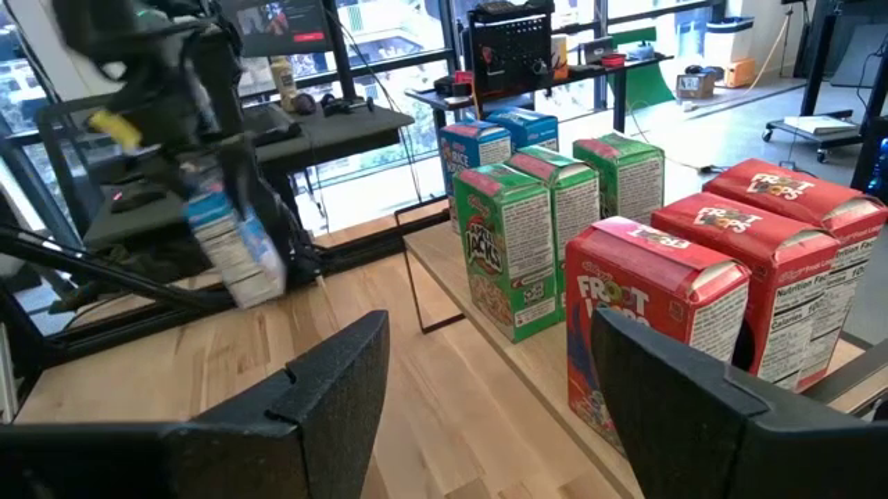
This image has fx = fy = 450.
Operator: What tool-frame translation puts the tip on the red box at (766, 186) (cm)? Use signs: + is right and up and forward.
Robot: 16, 0, 15
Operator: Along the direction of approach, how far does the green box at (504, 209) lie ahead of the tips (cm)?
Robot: 19
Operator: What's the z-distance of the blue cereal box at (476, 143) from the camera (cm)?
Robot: 43
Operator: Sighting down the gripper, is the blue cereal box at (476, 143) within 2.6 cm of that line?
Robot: Yes
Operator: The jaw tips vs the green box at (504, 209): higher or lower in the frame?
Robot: Lower
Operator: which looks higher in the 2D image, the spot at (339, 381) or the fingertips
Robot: The fingertips
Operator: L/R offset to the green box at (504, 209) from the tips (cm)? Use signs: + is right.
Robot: 2
